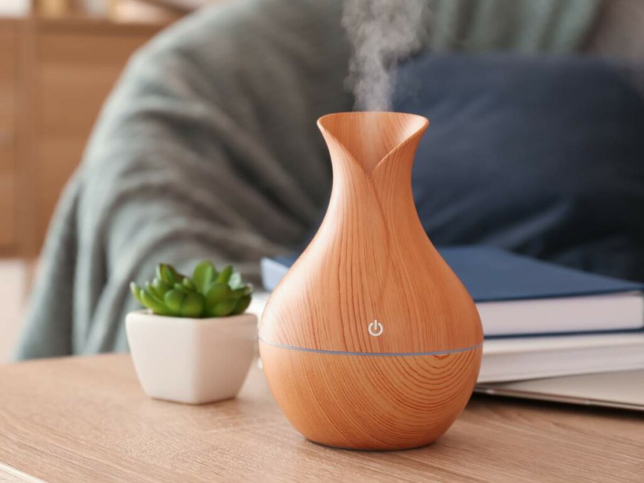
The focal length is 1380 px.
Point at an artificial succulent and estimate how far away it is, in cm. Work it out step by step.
Location: (194, 292)
Opposite edges: (133, 292), (251, 292)
Size in the image = 251 − 133 = 118 px
True size ≈ 6.1 cm
Depth = focal length × true size / size in the image = 1380 × 6.1 / 118 = 71.3 cm
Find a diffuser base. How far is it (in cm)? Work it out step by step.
Location: (370, 395)
Opposite edges: (271, 390), (468, 397)
Size in the image = √((468 − 271)² + (397 − 390)²) = 197 px
True size ≈ 8.4 cm
Depth = focal length × true size / size in the image = 1380 × 8.4 / 197 = 58.8 cm
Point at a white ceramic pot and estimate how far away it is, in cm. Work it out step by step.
Location: (191, 355)
Opposite edges: (131, 351), (251, 358)
Size in the image = √((251 − 131)² + (358 − 351)²) = 120 px
True size ≈ 6.2 cm
Depth = focal length × true size / size in the image = 1380 × 6.2 / 120 = 71.3 cm
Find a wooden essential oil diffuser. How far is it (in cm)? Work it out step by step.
Location: (370, 305)
Opposite edges: (370, 112), (370, 447)
Size in the image = 447 − 112 = 335 px
True size ≈ 14.4 cm
Depth = focal length × true size / size in the image = 1380 × 14.4 / 335 = 59.3 cm
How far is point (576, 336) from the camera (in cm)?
72.2
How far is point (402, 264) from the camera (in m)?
0.589
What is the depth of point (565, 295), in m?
0.709
